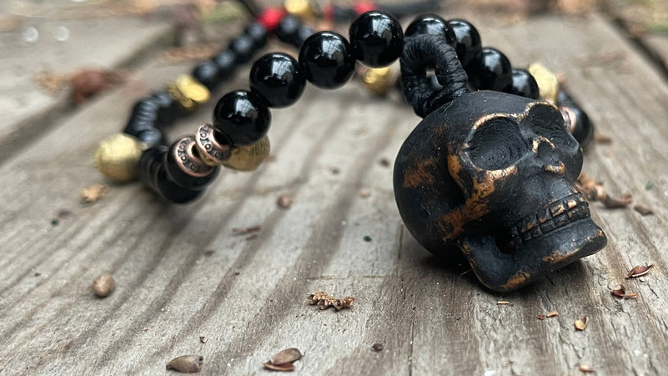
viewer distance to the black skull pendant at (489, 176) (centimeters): 15.2
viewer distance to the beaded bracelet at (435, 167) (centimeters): 15.6
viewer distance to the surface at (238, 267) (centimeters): 16.6
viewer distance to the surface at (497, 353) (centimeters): 14.3
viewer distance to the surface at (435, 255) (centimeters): 16.3
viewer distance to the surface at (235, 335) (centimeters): 15.0
